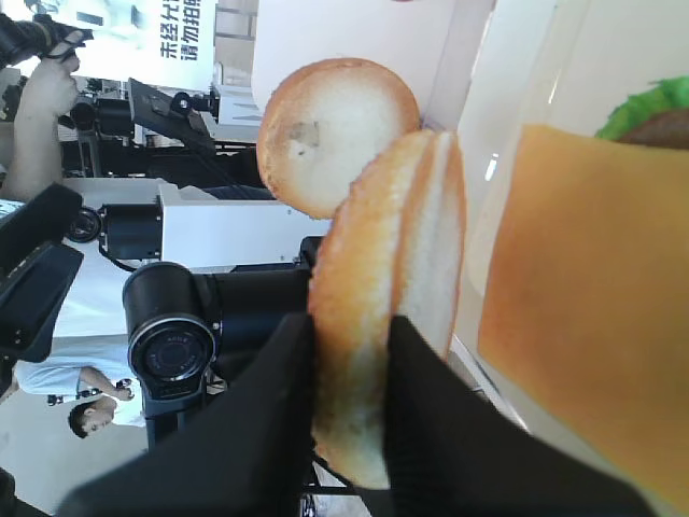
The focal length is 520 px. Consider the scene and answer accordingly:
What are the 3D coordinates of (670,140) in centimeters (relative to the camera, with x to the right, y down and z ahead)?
(8.2, -2.6, 13.5)

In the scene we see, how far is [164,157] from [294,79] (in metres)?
1.608

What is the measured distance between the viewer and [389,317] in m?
0.113

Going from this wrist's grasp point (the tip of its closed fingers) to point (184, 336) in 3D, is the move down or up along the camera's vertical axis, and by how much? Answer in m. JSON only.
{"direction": "down", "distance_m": 0.046}

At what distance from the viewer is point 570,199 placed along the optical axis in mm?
159

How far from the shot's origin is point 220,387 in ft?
1.467

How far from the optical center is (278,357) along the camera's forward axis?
9.7cm

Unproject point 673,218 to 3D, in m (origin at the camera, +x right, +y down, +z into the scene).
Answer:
(0.080, -0.006, 0.130)

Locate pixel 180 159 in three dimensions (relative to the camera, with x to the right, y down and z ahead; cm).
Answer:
(-56.4, -27.6, 177.8)

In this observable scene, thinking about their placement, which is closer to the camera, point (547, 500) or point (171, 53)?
point (547, 500)

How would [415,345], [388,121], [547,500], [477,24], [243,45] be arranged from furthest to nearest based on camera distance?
[243,45] > [388,121] > [477,24] > [415,345] > [547,500]

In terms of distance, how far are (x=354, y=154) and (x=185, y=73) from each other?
106.70 inches

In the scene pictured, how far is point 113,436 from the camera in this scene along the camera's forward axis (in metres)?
3.676

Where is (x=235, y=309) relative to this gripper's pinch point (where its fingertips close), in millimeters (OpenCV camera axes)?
(-91, 30, 306)

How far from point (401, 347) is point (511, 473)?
41mm

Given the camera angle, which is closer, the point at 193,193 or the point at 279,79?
the point at 279,79

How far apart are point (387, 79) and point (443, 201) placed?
0.169m

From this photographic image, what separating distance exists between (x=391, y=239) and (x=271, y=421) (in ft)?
0.168

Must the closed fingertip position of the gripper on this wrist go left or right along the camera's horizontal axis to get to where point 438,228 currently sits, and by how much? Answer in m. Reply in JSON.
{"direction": "right", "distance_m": 0.025}

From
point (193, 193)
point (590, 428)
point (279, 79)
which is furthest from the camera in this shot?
point (193, 193)

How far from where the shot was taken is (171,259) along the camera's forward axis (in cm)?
96.7

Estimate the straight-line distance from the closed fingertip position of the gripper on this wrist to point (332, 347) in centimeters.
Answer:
1.0

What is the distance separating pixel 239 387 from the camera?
8.7 cm

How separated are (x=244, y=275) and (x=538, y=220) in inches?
13.11

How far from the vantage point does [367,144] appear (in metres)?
0.302

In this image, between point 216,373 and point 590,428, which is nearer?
point 590,428

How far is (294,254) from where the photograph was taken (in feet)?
3.558
